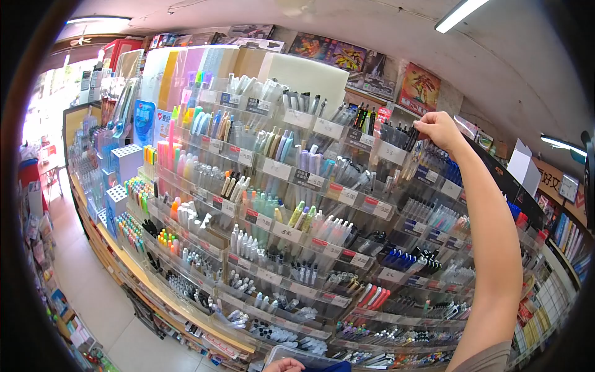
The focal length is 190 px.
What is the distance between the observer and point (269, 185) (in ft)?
1.266

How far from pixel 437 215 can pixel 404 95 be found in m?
1.645

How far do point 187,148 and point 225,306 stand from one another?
1.383 feet

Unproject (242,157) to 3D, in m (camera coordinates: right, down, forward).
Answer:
(-0.133, -0.058, 0.365)

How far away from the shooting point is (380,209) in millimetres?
343

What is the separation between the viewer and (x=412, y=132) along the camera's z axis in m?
0.321

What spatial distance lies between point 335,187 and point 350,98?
180.4 cm

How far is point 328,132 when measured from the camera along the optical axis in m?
0.355

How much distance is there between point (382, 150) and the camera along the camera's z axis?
0.347 meters

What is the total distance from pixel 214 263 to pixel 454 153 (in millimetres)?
551

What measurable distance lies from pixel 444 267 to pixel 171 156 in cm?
74.6

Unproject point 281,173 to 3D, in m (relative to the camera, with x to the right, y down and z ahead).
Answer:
(-0.052, -0.024, 0.355)

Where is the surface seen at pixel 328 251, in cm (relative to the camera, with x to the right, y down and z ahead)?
(3.6, 12.3, 34.7)

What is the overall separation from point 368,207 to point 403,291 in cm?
25.7

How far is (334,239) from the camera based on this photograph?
340 millimetres

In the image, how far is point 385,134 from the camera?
0.345 m

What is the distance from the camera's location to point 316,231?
1.147 feet

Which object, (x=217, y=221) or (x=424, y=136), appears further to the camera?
(x=217, y=221)

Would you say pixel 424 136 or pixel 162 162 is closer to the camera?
pixel 424 136

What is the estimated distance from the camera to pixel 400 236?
0.362 m

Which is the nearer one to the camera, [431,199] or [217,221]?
[431,199]
